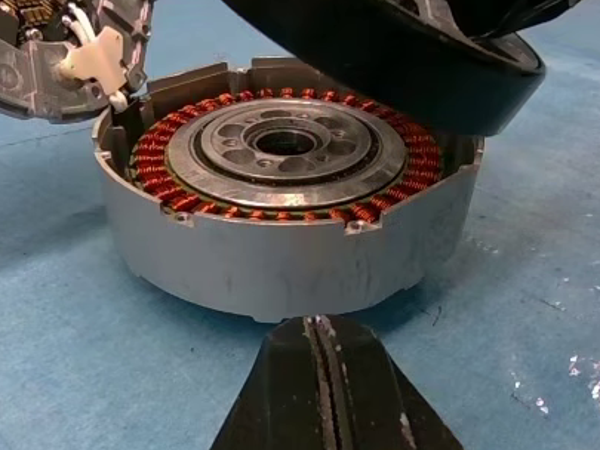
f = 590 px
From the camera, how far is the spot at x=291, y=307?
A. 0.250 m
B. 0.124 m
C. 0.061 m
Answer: B.
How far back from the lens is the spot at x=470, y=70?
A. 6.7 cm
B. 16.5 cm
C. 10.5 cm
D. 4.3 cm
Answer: C.
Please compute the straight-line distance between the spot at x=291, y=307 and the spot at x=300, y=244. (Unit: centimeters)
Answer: 1.6 cm
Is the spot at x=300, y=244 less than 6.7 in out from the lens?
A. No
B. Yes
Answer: B.
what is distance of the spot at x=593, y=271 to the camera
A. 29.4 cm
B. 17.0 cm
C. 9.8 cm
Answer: B.
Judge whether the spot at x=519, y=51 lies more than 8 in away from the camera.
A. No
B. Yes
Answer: A.
